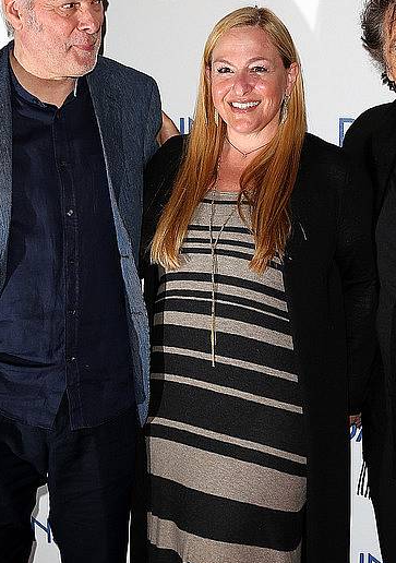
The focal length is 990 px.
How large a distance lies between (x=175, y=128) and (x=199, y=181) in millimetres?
341

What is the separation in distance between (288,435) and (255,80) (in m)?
0.76

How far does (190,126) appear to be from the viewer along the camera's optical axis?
256 centimetres

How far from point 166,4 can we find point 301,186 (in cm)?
70

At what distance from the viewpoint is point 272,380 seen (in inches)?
83.5

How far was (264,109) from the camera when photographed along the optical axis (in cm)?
212

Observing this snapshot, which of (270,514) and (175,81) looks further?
(175,81)

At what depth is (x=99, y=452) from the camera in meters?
2.23

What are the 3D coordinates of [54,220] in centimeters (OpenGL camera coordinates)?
(-30, 13, -215)

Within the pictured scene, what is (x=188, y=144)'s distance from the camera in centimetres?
224

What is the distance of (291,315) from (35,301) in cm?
55

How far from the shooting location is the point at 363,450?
2.29 m

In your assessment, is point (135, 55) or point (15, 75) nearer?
point (15, 75)

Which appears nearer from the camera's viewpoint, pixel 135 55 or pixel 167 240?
pixel 167 240

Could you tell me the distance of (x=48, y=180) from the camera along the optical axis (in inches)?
84.8

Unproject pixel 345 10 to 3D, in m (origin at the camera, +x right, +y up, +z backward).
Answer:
(0.35, 0.64, -2.42)

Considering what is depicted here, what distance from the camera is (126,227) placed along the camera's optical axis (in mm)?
2166

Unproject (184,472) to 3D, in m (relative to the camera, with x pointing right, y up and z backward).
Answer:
(-0.03, -0.42, -2.18)

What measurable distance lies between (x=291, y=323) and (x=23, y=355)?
0.58 metres

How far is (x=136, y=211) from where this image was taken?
2212 mm

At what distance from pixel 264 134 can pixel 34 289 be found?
0.59 metres
